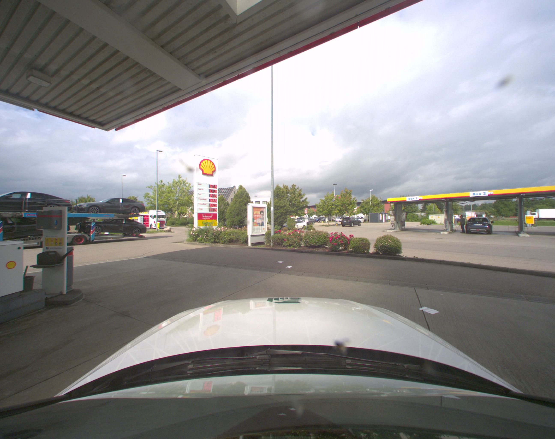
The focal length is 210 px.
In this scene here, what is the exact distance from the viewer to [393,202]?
76.3ft

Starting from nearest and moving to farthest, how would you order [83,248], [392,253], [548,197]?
[392,253] → [83,248] → [548,197]

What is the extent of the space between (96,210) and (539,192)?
3561cm

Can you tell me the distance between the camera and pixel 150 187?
68.3m

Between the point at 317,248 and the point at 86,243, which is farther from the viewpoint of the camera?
the point at 86,243

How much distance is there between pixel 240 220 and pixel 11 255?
29.2m

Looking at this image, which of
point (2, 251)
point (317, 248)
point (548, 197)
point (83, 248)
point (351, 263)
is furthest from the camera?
point (548, 197)

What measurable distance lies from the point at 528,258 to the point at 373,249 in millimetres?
6259

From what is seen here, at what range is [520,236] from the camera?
52.3ft

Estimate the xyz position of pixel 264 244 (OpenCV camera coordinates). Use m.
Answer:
(-1.16, 1.74, 14.25)

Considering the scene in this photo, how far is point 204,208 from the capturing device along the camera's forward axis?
17486 millimetres

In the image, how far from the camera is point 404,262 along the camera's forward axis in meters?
7.21

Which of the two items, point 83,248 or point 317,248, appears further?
point 83,248

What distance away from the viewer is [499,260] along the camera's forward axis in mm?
8247

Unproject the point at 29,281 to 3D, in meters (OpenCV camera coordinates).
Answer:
(-4.37, 1.08, 3.60)

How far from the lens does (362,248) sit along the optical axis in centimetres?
873

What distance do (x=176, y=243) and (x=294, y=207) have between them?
57.0 ft

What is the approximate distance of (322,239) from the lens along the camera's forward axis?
1030cm

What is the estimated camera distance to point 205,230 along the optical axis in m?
14.8

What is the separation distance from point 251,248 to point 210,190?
859cm

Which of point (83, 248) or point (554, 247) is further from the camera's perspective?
point (83, 248)

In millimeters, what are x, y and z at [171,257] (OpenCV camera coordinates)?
(-4986, 1753, 9438)

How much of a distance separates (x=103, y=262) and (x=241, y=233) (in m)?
7.39
